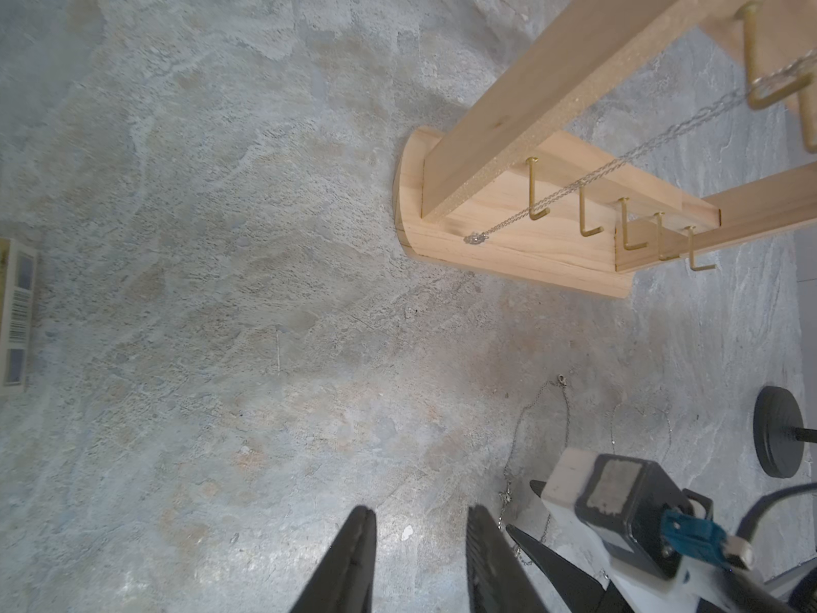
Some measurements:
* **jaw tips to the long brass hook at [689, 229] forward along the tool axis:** 192 mm
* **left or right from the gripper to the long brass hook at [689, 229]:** Right
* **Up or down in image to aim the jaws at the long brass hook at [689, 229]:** Up
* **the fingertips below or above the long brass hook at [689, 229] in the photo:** Below
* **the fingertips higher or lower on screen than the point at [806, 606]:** Higher
